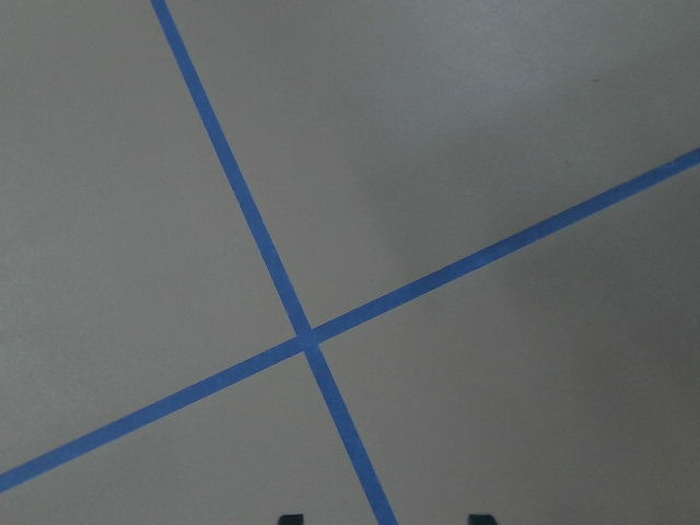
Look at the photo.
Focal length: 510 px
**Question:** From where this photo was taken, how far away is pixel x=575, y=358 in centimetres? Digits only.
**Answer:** 30.3

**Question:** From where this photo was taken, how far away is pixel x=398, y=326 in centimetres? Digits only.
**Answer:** 31.2

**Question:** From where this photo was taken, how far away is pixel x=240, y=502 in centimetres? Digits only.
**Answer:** 28.6

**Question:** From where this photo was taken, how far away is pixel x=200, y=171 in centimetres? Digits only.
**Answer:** 34.3

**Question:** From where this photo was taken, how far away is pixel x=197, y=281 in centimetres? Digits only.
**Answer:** 32.2

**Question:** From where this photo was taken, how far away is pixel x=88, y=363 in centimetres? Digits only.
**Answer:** 30.9

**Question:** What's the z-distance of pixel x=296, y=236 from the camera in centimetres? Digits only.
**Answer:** 32.9

